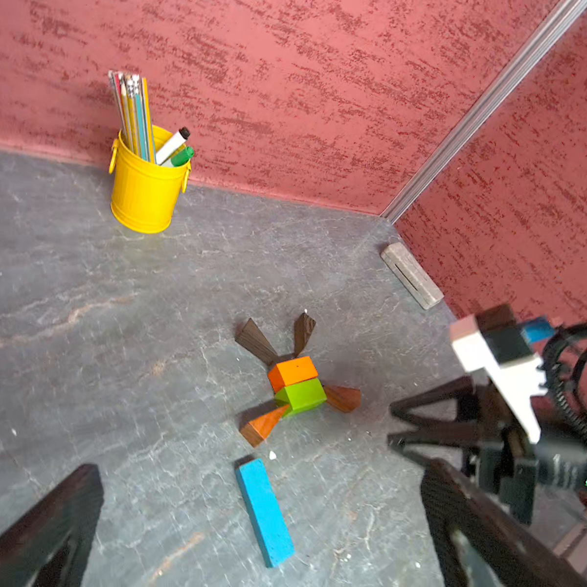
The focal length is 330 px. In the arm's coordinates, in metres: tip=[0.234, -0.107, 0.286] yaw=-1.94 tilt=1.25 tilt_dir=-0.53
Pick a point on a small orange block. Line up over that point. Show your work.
Small orange block: pixel (293, 372)
Where the gripper would land: (121, 569)
Gap right in the picture ≈ 0.165 m
Gap up in the picture ≈ 0.199 m
Picture right, in the arm's axes = (cos(yaw), sin(yaw)) = (cos(-1.94), sin(-1.94)) = (-0.361, -0.933)
Picture up, in the arm's axes = (-sin(yaw), cos(yaw)) = (0.933, -0.361)
Move = gap right · picture right + gap up · picture up = 0.165 · (-0.361, -0.933) + 0.199 · (0.933, -0.361) = (0.126, -0.226) m
Goal = tip + move = (0.234, -0.107) + (0.126, -0.226) = (0.360, -0.333) m
Length of the move = √(0.126² + (-0.226)²) = 0.259 m
Lined up already (within 0.02 m)? 0.259 ≥ 0.02, so no
